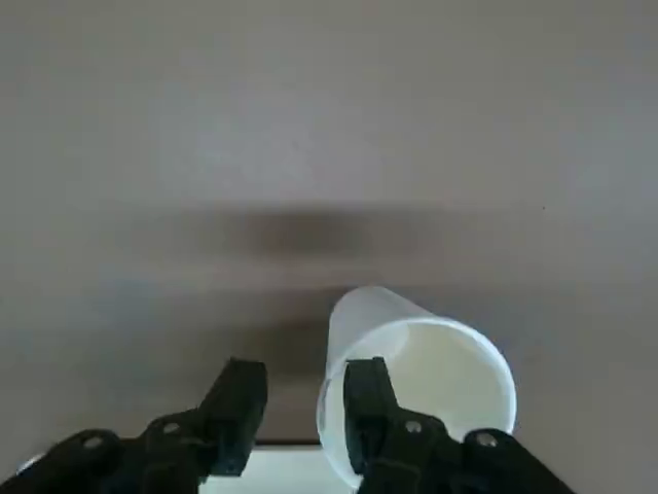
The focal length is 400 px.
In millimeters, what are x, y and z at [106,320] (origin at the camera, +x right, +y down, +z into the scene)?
(-138, 43, 242)

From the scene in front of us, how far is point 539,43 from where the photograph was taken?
246 millimetres

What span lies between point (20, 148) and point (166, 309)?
123 millimetres

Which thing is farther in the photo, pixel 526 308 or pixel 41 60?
pixel 526 308

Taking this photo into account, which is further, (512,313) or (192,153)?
(512,313)

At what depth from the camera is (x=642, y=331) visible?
27.7cm

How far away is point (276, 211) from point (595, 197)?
21.0cm

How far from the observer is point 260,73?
23.3 cm

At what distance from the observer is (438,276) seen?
258mm

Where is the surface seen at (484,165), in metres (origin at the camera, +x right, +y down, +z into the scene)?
(0.097, -0.055, 0.252)

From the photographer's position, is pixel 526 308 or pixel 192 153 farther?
pixel 526 308

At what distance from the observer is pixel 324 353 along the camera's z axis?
258 millimetres

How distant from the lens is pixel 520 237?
0.854ft

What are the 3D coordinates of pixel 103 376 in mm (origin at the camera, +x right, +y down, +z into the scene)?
(-143, 78, 246)

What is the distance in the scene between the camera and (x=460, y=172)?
25.1 centimetres

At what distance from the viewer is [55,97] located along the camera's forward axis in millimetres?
224

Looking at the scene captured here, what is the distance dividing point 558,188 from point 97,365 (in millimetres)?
315

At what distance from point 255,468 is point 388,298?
0.15 m

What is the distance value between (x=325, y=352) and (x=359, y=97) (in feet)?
0.53

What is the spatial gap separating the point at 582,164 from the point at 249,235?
22.0 centimetres

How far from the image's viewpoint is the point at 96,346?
24.3 cm
